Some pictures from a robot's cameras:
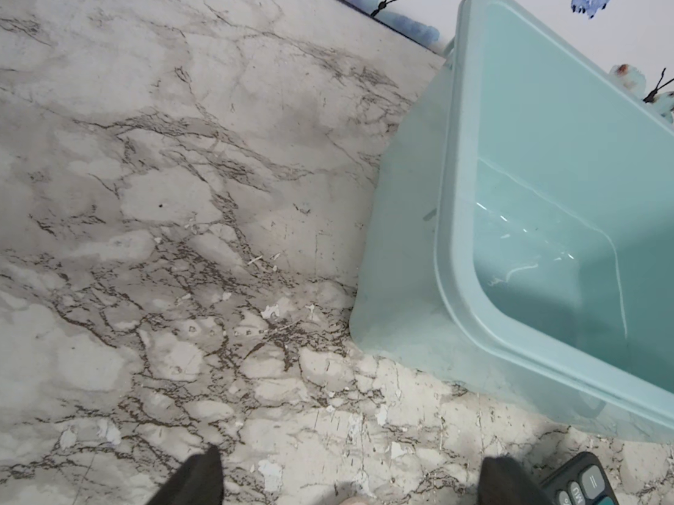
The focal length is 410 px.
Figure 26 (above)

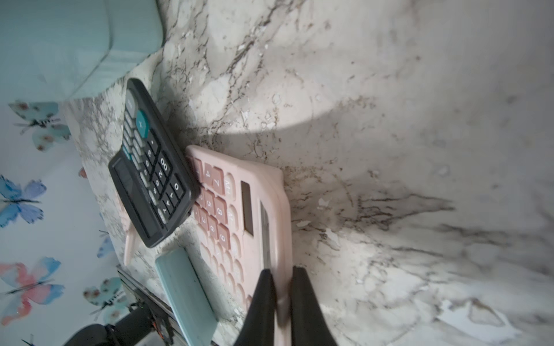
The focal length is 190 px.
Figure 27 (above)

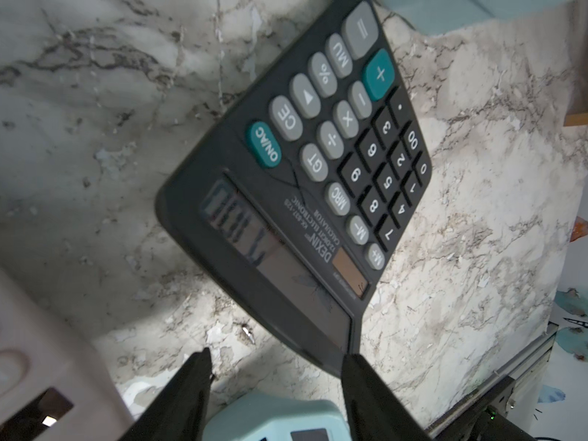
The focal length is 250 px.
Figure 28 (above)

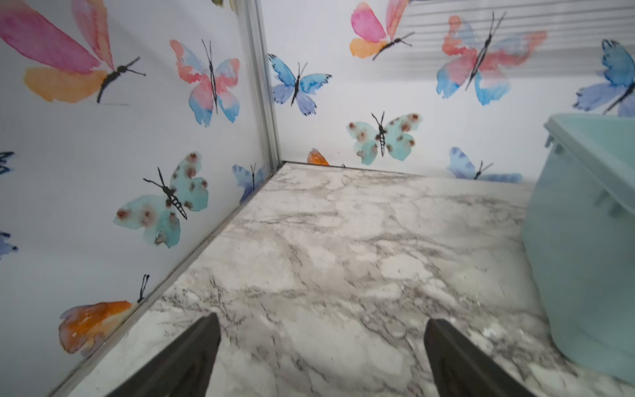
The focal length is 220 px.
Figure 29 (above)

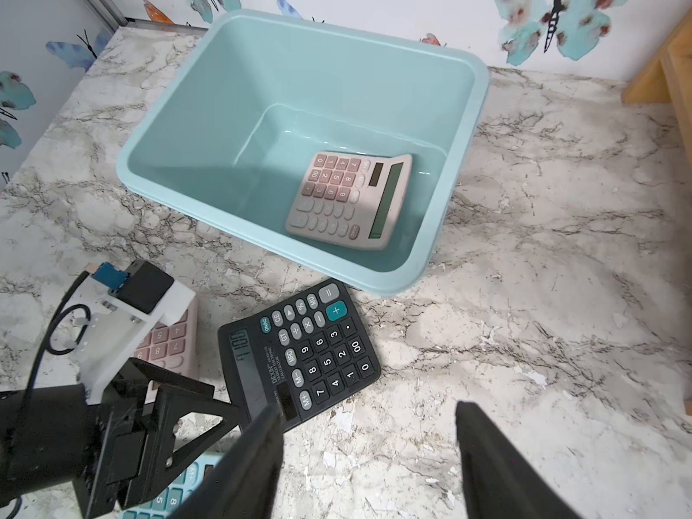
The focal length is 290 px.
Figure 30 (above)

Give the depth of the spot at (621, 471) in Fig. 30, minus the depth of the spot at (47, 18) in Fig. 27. 139 mm
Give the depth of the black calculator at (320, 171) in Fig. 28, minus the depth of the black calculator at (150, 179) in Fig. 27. -79 mm
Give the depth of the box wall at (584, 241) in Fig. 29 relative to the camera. Approximately 168 mm
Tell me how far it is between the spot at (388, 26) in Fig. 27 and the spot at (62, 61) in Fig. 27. Approximately 224 mm
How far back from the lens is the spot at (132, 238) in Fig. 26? Approximately 248 mm
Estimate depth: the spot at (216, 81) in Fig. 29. Approximately 375 mm
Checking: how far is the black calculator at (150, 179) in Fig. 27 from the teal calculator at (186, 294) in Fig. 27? Approximately 144 mm
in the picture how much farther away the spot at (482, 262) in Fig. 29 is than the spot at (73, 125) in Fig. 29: Approximately 47 mm
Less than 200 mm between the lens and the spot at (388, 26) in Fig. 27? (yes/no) Yes
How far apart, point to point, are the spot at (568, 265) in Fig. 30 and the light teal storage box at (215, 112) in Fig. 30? Approximately 426 mm
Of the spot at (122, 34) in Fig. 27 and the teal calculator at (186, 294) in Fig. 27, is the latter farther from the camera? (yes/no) Yes
